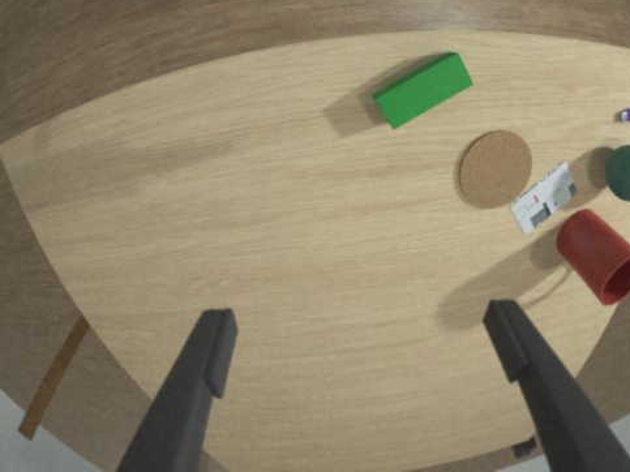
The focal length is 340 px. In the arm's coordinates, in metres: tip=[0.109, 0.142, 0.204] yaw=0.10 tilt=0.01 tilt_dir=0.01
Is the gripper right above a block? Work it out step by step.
Block: pixel (423, 89)
Where the gripper would land: (335, 125)
Error right in the image ≈ 0.069 m
Error up in the image ≈ 0.038 m
Image right, in the arm's axes = (cos(yaw), sin(yaw)) = (cos(0.10), sin(0.10)) = (0.995, 0.100)
Image up, in the arm's axes = (-sin(yaw), cos(yaw)) = (-0.100, 0.995)
Move = error right × image right + error up × image up = 0.069 × (0.995, 0.100) + 0.038 × (-0.100, 0.995) = (0.065, 0.045) m
Target = tip + move = (0.109, 0.142) + (0.065, 0.045) = (0.174, 0.187) m
Length of the move = √(0.065² + 0.045²) = 0.079 m
Lined up (within 0.02 m)? 0.079 ≥ 0.02, so no
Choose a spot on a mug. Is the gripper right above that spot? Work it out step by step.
Mug: pixel (600, 256)
Where the gripper would land: (335, 125)
Error right in the image ≈ 0.285 m
Error up in the image ≈ -0.106 m
Image right, in the arm's axes = (cos(yaw), sin(yaw)) = (cos(0.10), sin(0.10)) = (0.995, 0.100)
Image up, in the arm's axes = (-sin(yaw), cos(yaw)) = (-0.100, 0.995)
Move = error right × image right + error up × image up = 0.285 × (0.995, 0.100) + (-0.106) × (-0.100, 0.995) = (0.294, -0.077) m
Target = tip + move = (0.109, 0.142) + (0.294, -0.077) = (0.403, 0.065) m
Length of the move = √(0.294² + (-0.077)²) = 0.304 m
Lined up (within 0.02 m)? 0.304 ≥ 0.02, so no
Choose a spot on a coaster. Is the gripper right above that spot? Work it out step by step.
Coaster: pixel (495, 168)
Where the gripper would land: (335, 125)
Error right in the image ≈ 0.160 m
Error up in the image ≈ -0.038 m
Image right, in the arm's axes = (cos(yaw), sin(yaw)) = (cos(0.10), sin(0.10)) = (0.995, 0.100)
Image up, in the arm's axes = (-sin(yaw), cos(yaw)) = (-0.100, 0.995)
Move = error right × image right + error up × image up = 0.160 × (0.995, 0.100) + (-0.038) × (-0.100, 0.995) = (0.163, -0.022) m
Target = tip + move = (0.109, 0.142) + (0.163, -0.022) = (0.272, 0.120) m
Length of the move = √(0.163² + (-0.022)²) = 0.164 m
Lined up (within 0.02 m)? 0.164 ≥ 0.02, so no
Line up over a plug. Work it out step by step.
Plug: pixel (629, 115)
Where the gripper would land: (335, 125)
Error right in the image ≈ 0.341 m
Error up in the image ≈ 0.040 m
Image right, in the arm's axes = (cos(yaw), sin(yaw)) = (cos(0.10), sin(0.10)) = (0.995, 0.100)
Image up, in the arm's axes = (-sin(yaw), cos(yaw)) = (-0.100, 0.995)
Move = error right × image right + error up × image up = 0.341 × (0.995, 0.100) + 0.040 × (-0.100, 0.995) = (0.335, 0.074) m
Target = tip + move = (0.109, 0.142) + (0.335, 0.074) = (0.444, 0.216) m
Length of the move = √(0.335² + 0.074²) = 0.343 m
Already lined up (within 0.02 m)? 0.343 ≥ 0.02, so no
